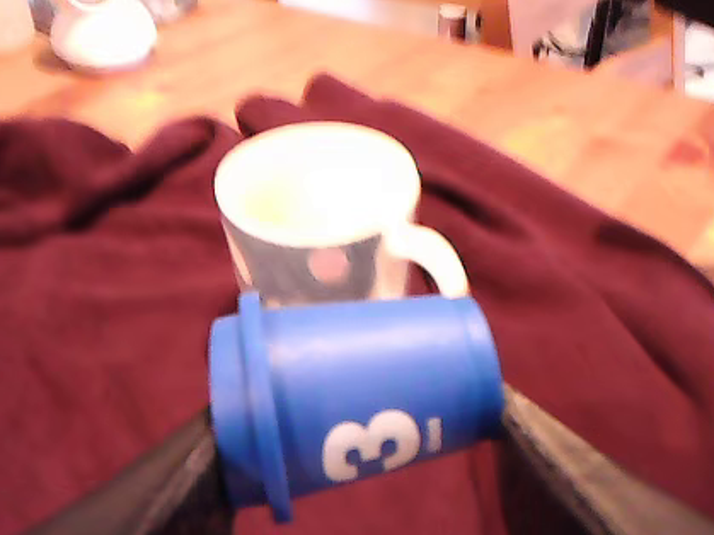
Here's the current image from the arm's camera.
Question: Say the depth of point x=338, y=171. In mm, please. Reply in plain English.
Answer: Measured from the camera, point x=338, y=171 is 343 mm away.

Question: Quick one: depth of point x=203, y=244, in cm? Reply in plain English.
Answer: The estimated depth of point x=203, y=244 from the camera is 40.9 cm.

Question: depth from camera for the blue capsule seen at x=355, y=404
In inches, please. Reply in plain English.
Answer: From where the picture was taken, the blue capsule seen at x=355, y=404 is about 4.5 in away.

